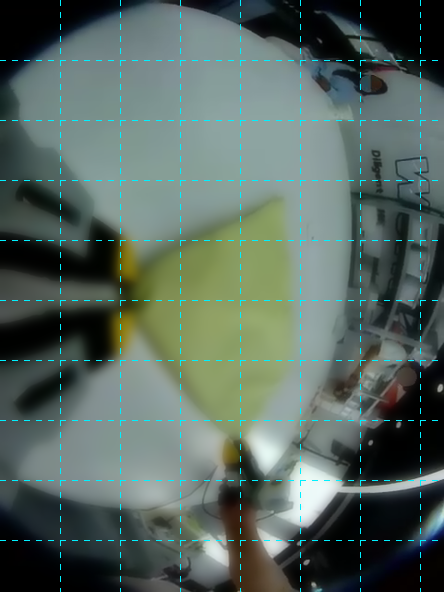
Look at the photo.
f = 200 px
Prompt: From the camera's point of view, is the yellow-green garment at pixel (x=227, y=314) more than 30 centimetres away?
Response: No.

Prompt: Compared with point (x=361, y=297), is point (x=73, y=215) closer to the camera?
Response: Yes.

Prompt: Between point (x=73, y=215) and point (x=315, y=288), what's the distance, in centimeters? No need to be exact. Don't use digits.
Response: Forty-seven centimetres.

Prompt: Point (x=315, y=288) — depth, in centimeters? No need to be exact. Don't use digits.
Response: Forty-three centimetres.

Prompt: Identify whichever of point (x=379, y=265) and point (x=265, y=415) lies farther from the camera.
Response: Point (x=379, y=265).

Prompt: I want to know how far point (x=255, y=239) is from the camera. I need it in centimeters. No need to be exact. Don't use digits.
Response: Twenty centimetres.

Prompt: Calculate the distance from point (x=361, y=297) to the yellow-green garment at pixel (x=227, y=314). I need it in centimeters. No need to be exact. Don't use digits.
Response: Two hundred thirty-one centimetres.

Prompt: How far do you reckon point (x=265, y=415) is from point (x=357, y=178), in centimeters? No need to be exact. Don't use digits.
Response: Two hundred fifty-one centimetres.

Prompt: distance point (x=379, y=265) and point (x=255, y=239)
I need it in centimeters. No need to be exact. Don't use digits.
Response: Two hundred seventy-four centimetres.

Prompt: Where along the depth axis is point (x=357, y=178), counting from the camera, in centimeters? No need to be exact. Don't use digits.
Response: One hundred fifty-four centimetres.

